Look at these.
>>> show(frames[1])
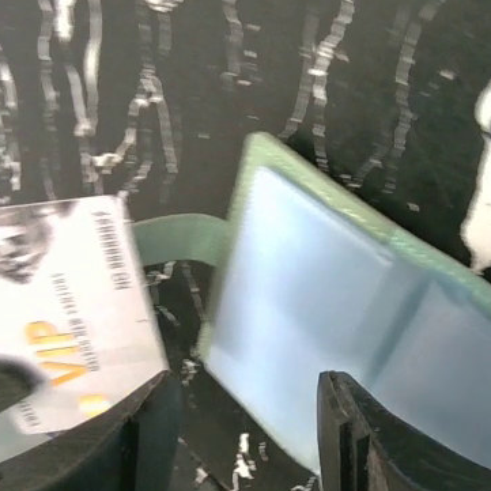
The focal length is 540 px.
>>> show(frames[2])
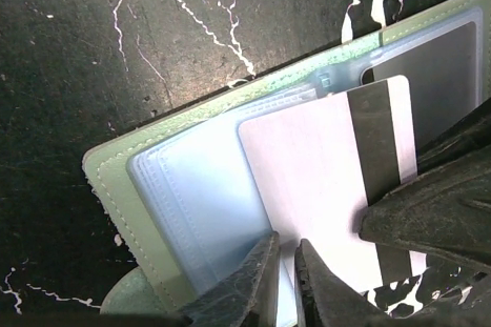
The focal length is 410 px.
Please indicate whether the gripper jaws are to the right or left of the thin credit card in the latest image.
left
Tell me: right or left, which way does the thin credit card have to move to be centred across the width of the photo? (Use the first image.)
right
